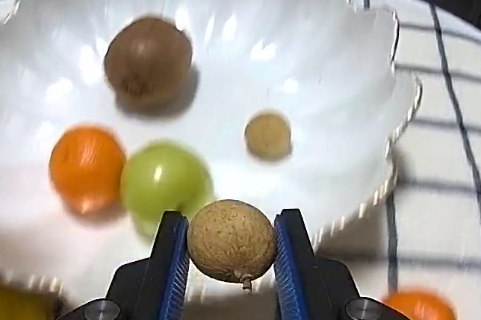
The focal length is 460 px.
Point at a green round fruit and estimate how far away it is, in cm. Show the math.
Location: (165, 185)
Edge pixels: (122, 203), (204, 162)
Apparent size = sqrt((204 - 122)**2 + (203 - 162)**2) = 92 px
Physical size ~ 4.7 cm
Depth = focal length * physical size / apparent size = 460 * 4.7 / 92 = 23.5 cm
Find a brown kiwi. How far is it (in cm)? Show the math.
Location: (149, 64)
Edge pixels: (104, 67), (192, 64)
Apparent size = sqrt((192 - 104)**2 + (67 - 64)**2) = 88 px
Physical size ~ 5.6 cm
Depth = focal length * physical size / apparent size = 460 * 5.6 / 88 = 29.3 cm
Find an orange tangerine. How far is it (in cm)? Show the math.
Location: (87, 168)
Edge pixels: (79, 217), (92, 126)
Apparent size = sqrt((92 - 79)**2 + (217 - 126)**2) = 92 px
Physical size ~ 5.1 cm
Depth = focal length * physical size / apparent size = 460 * 5.1 / 92 = 25.5 cm
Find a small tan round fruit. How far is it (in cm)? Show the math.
Location: (268, 136)
Edge pixels: (266, 111), (269, 162)
Apparent size = sqrt((269 - 266)**2 + (162 - 111)**2) = 51 px
Physical size ~ 3.0 cm
Depth = focal length * physical size / apparent size = 460 * 3.0 / 51 = 27.1 cm
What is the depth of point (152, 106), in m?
0.310
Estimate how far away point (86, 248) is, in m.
0.236
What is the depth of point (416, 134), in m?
0.292
